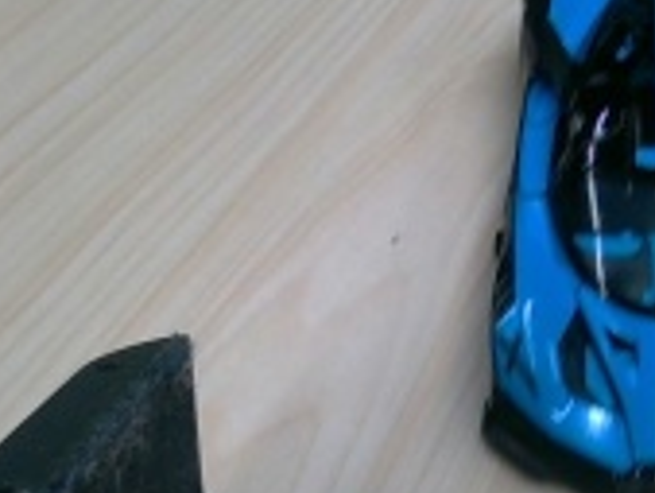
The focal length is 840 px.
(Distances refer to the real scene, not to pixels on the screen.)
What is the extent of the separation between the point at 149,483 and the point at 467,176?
0.508ft

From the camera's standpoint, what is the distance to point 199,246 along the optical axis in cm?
22.3

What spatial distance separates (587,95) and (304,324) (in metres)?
0.085

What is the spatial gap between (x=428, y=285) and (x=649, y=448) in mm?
70

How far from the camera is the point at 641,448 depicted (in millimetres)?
148

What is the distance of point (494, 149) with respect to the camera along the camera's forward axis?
0.228 metres

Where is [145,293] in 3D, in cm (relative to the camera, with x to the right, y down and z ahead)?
(-4.4, 1.2, 21.6)

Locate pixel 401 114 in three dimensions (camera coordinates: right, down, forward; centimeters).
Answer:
(2.2, -3.7, 24.3)

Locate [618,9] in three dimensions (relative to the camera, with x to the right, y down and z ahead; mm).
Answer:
(72, -58, 206)

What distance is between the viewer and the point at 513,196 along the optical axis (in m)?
0.185

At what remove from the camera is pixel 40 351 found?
211 mm

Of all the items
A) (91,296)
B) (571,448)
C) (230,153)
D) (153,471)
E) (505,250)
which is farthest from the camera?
(230,153)

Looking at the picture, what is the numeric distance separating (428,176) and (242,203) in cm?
5.0

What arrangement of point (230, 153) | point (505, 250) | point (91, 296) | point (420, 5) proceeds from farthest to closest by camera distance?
point (420, 5)
point (230, 153)
point (91, 296)
point (505, 250)

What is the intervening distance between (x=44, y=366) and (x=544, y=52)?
0.470ft

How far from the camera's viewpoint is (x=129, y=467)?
81 mm

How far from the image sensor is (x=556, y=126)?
0.631 ft

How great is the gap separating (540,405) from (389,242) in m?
0.069

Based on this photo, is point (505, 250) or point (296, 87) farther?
point (296, 87)

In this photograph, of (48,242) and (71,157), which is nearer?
(48,242)

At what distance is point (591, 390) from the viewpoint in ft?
0.508

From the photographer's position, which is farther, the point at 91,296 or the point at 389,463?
the point at 91,296

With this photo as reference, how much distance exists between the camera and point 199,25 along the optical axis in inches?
11.32
